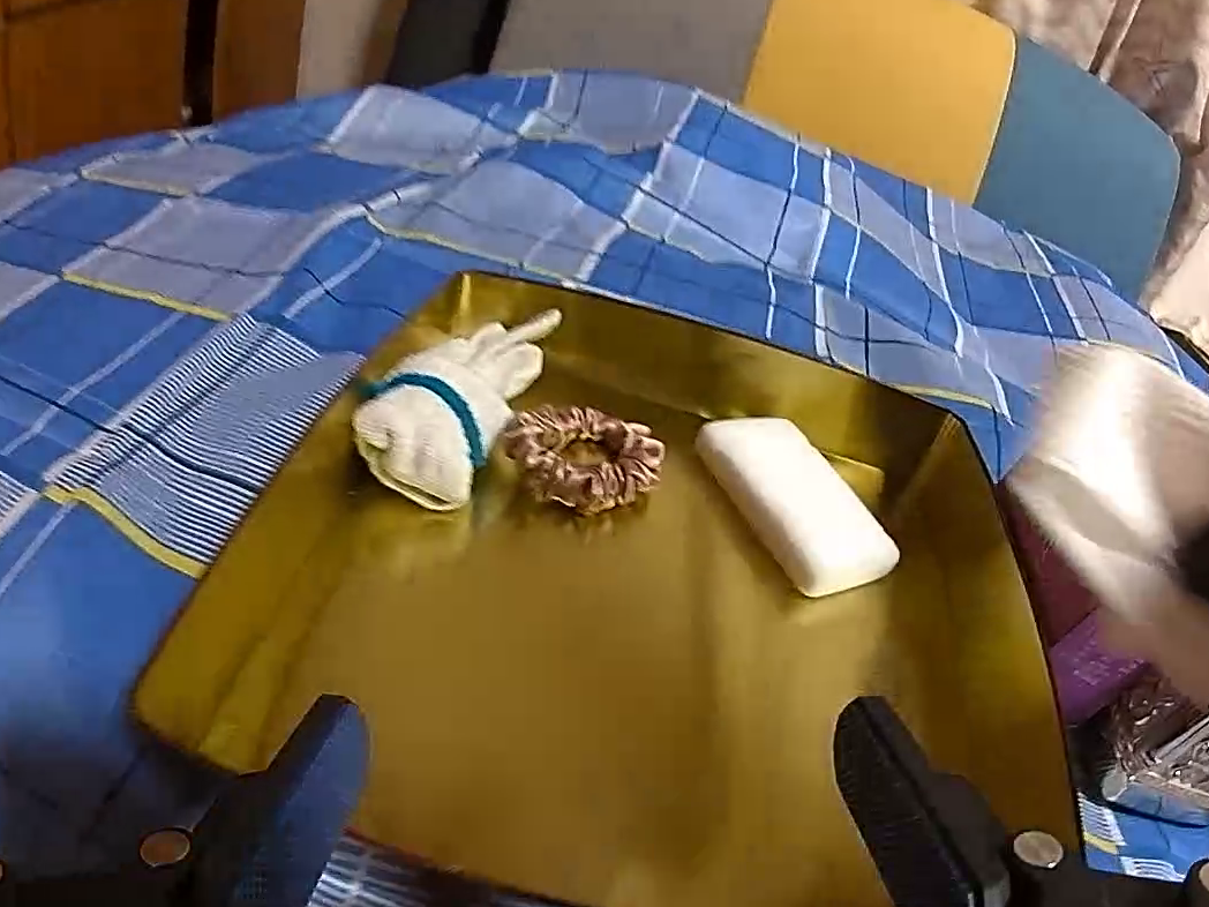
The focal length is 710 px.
Which sideways nudge to the white glove is the risky one with the white sponge nearby, right or left from the camera's view?
right
Going left to right through the image, is the white glove the first of the white sponge and the white glove you would count?
yes
